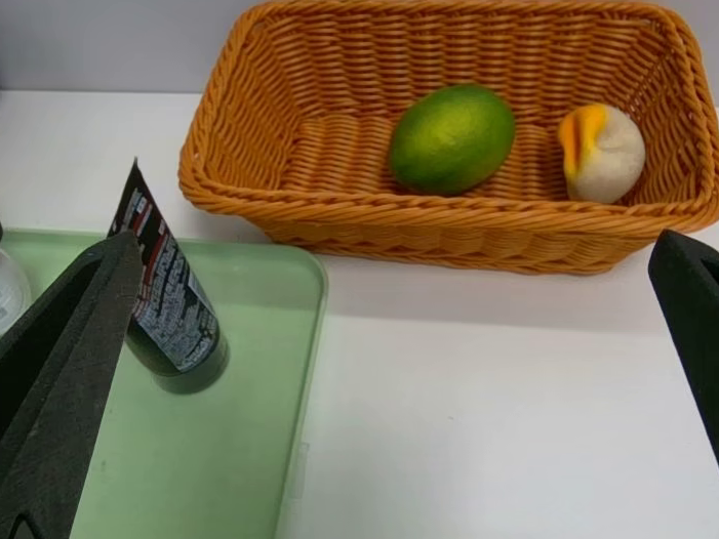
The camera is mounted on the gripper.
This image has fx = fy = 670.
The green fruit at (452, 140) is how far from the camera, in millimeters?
405 millimeters

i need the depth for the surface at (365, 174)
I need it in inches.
18.5 inches

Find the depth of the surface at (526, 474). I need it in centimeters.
34.8 centimeters

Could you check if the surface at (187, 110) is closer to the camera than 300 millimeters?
No

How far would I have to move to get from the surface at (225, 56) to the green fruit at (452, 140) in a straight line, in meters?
0.159 meters

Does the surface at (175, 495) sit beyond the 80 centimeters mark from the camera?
No

